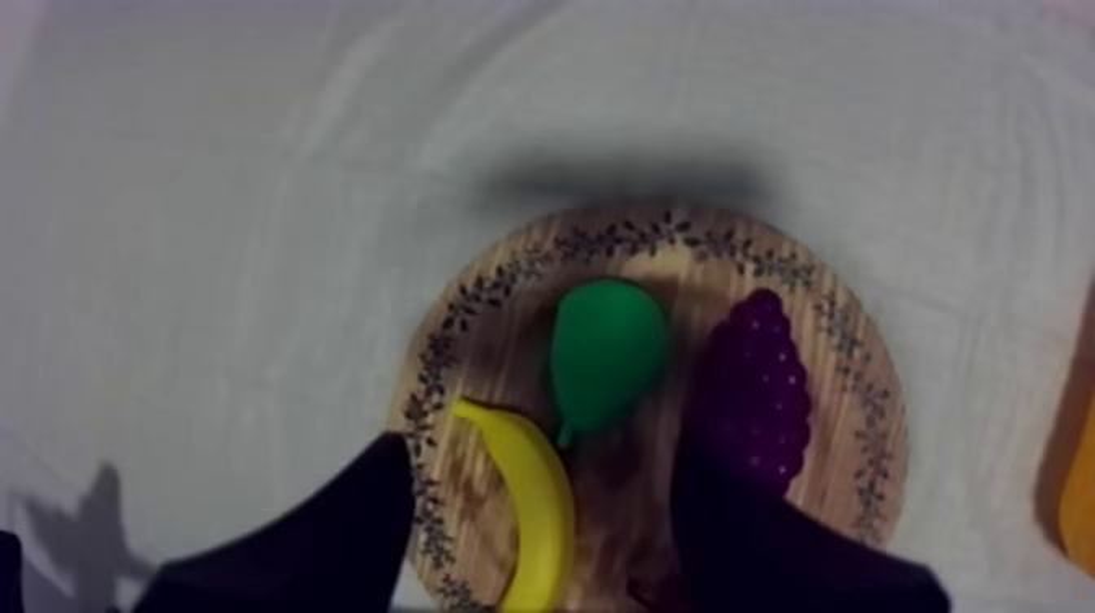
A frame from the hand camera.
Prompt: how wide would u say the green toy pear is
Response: Something like 60 millimeters.

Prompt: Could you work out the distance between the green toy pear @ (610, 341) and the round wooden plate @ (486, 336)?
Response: Looks like 85 millimeters.

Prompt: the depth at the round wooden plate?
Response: I'd estimate 368 millimeters.

